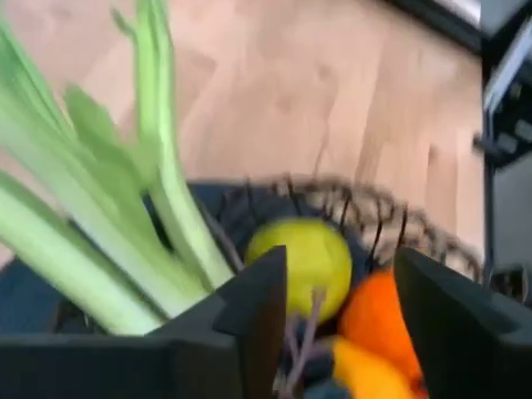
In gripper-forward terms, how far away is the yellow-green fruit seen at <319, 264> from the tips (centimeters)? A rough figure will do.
10 centimeters
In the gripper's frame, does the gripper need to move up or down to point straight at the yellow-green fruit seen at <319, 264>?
down
